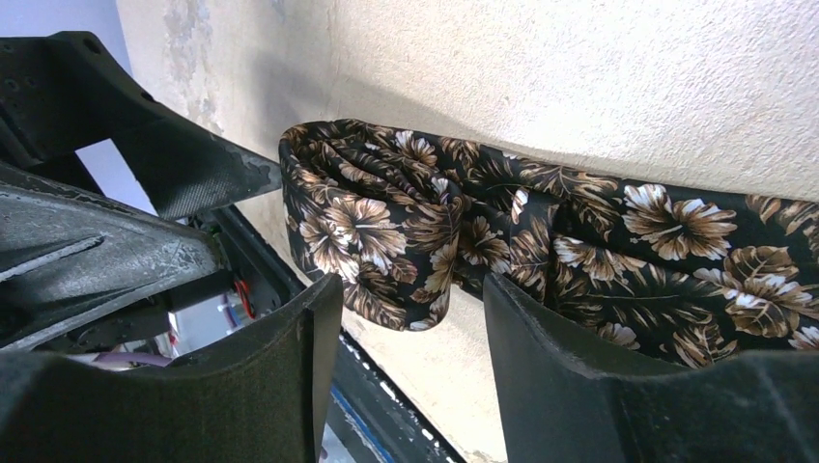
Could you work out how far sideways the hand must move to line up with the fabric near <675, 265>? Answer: It's 70 millimetres to the right.
